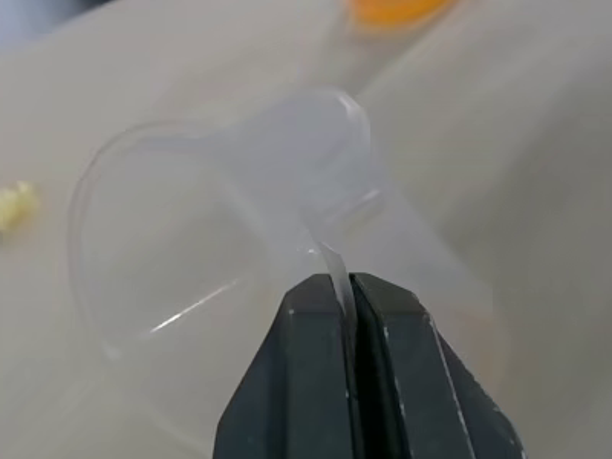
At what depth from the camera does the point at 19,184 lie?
0.51 meters

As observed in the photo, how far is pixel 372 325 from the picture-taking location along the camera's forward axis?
74mm

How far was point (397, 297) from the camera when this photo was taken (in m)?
0.08

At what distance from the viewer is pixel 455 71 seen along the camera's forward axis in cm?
37.6

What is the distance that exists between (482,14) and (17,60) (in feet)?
2.12

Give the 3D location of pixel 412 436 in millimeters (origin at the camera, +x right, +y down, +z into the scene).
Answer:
(11, 21, 60)

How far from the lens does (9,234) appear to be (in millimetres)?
469

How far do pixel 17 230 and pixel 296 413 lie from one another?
459mm

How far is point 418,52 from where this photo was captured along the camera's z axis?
15.71 inches

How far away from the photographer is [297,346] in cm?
6.9

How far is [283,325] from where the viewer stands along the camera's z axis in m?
0.07

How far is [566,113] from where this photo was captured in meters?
0.31

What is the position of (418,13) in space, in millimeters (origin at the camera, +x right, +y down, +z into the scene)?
(77, -149, 423)

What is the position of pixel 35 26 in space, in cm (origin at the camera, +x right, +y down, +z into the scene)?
(-40.0, -30.1, 89.6)
